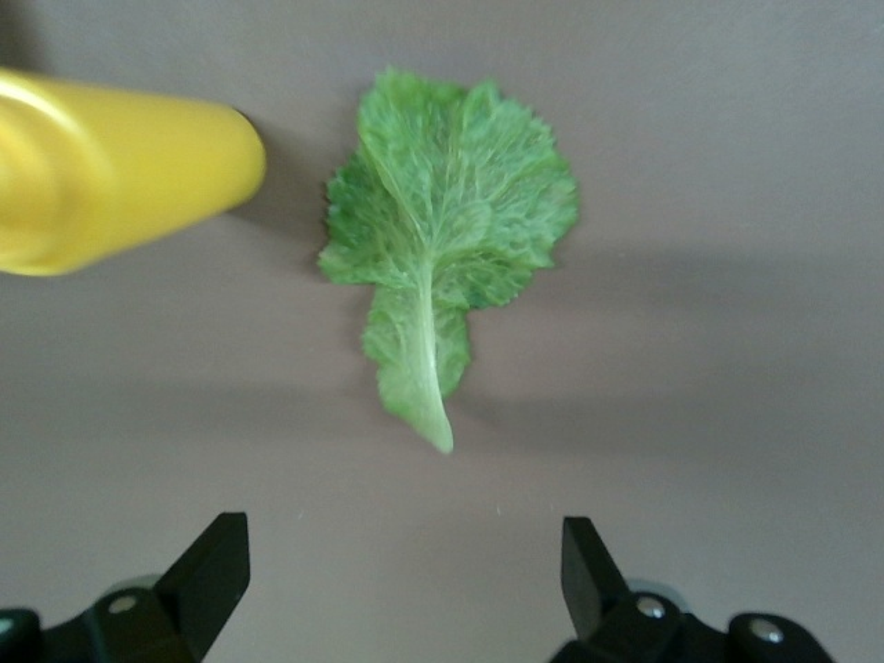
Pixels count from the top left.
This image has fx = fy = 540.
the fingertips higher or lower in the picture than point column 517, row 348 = lower
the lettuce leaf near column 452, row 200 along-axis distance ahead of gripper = 3.7 in
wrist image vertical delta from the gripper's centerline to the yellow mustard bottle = 4.0 in up
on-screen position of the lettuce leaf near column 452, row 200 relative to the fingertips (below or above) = above
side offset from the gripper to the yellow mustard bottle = 2.8 in to the left
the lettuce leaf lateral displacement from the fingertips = 0.6 in to the right
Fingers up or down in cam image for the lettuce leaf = up
